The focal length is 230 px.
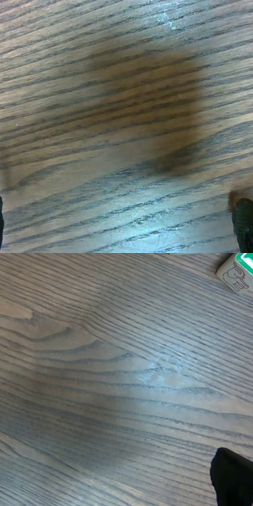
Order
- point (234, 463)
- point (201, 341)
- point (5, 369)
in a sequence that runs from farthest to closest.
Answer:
point (201, 341), point (5, 369), point (234, 463)

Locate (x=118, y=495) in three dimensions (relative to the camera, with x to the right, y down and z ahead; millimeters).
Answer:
(-8, 114, 225)

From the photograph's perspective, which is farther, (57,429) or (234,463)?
(57,429)

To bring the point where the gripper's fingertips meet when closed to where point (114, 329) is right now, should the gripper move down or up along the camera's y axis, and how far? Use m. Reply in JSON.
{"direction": "up", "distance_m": 0.081}

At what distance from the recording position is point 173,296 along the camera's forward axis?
0.725 ft

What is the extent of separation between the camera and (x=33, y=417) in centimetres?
21.1

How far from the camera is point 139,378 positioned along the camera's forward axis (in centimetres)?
22.1

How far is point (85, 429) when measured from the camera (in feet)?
0.714

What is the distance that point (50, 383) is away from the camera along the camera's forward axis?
0.212 metres

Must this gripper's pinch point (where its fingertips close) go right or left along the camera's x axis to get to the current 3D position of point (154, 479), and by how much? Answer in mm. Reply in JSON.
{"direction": "right", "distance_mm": 42}

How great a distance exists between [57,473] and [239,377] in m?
0.197

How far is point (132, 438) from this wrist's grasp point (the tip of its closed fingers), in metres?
0.134

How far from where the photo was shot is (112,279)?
214 mm

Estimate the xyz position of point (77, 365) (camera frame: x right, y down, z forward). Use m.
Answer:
(-0.047, -0.013, 0.214)

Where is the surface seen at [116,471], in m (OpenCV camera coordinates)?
(-0.010, 0.090, 0.223)

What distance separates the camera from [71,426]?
21.6cm

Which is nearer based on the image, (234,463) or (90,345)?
(234,463)

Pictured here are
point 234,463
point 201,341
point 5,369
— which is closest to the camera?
point 234,463

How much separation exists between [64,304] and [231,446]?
20.8 cm

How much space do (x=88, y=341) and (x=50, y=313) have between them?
1.80 inches

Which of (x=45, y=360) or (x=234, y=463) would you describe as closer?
(x=234, y=463)

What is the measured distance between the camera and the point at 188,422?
0.229 m

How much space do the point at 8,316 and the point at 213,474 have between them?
0.680 ft

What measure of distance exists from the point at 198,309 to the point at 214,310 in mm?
15

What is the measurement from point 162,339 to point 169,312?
0.025 meters

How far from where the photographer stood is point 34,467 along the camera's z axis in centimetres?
21.4

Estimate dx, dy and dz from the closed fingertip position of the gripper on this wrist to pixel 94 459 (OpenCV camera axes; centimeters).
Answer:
(-1.5, 4.5, 12.7)
